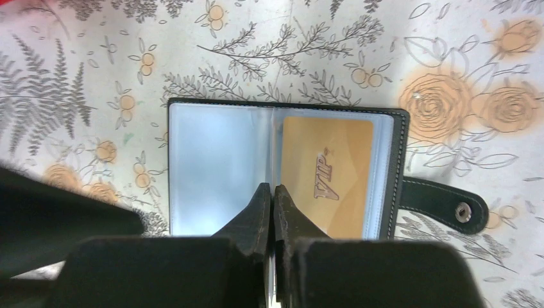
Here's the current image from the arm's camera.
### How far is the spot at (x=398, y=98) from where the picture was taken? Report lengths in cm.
The camera is 17.0 centimetres from the spot at (x=398, y=98).

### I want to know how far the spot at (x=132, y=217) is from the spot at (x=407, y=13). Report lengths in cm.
Close to 18.7 centimetres.

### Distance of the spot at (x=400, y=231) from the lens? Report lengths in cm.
It's 18.0 centimetres away.

